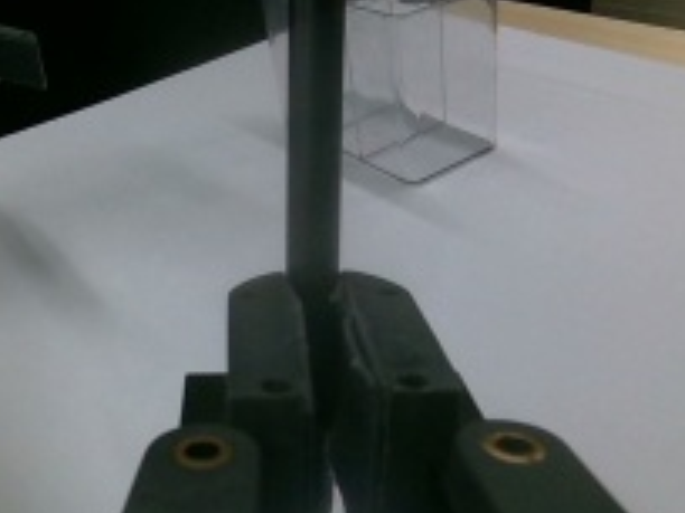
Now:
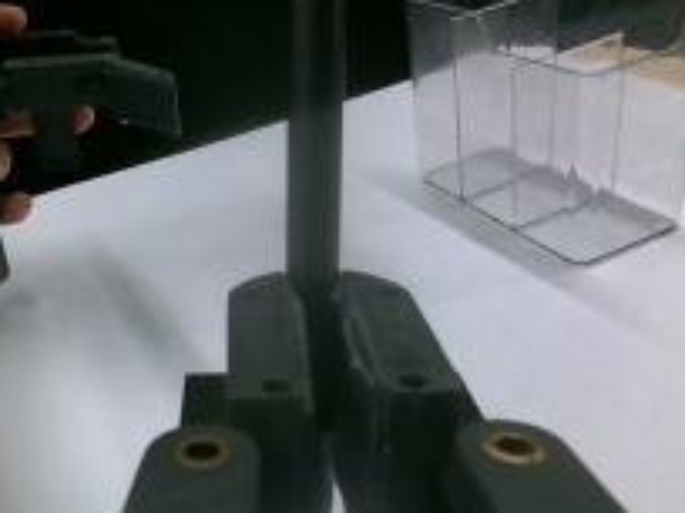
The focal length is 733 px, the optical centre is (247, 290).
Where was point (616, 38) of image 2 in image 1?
out of view
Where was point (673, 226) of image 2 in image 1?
[491, 146]
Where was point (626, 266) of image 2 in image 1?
[452, 183]
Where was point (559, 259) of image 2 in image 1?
[395, 180]
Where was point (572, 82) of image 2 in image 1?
[393, 24]
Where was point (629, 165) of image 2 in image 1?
[453, 97]
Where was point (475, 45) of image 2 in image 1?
out of view
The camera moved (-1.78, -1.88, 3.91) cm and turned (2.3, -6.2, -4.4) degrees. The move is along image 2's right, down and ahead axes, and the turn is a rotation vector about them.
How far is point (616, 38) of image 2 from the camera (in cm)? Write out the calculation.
Same point in image 1: out of view, so can't triangulate
Depth ≈ 30.5 cm
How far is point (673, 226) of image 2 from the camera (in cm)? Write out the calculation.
Same point in image 1: (491, 146)
Lens distortion: small
Without the rotation = (491, 146) rotated by (-2.3, 6.2, 4.4) degrees = (591, 194)
Shift in x = 591 − 673 = -82 px
Pixels from centre = 591 − 247 = 344 px
Depth = (focal length × move right − pixels from centre × move ahead) / shift = (733 × (-1.78) − 344 × 3.91) / (-82) = (-1304.74 − 1345.04) / (-82) = -2649.78 / (-82) = 32.3 cm
